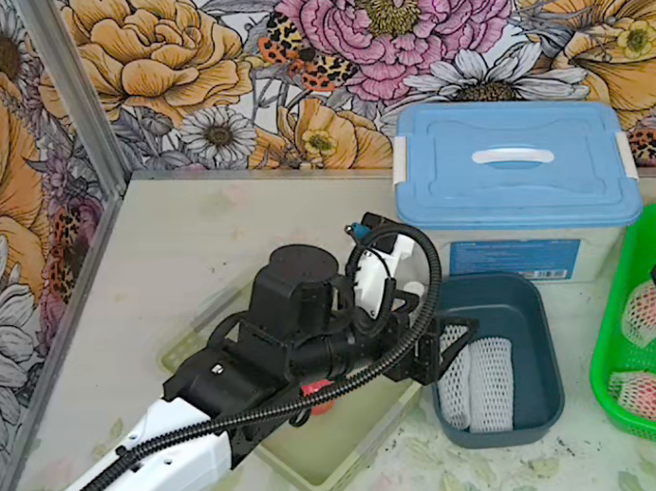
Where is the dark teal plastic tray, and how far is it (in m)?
(511, 308), 1.046 m
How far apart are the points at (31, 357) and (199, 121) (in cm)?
44.5
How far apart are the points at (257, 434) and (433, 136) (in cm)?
58.9
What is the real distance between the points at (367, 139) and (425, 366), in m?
0.66
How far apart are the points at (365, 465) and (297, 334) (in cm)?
38.1
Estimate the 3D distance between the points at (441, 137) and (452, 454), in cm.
43.8
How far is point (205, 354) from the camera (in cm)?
57.0
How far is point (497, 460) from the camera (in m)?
0.92
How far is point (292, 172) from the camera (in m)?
1.27
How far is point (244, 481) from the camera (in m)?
0.90
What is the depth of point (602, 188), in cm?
97.9
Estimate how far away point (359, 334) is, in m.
0.65
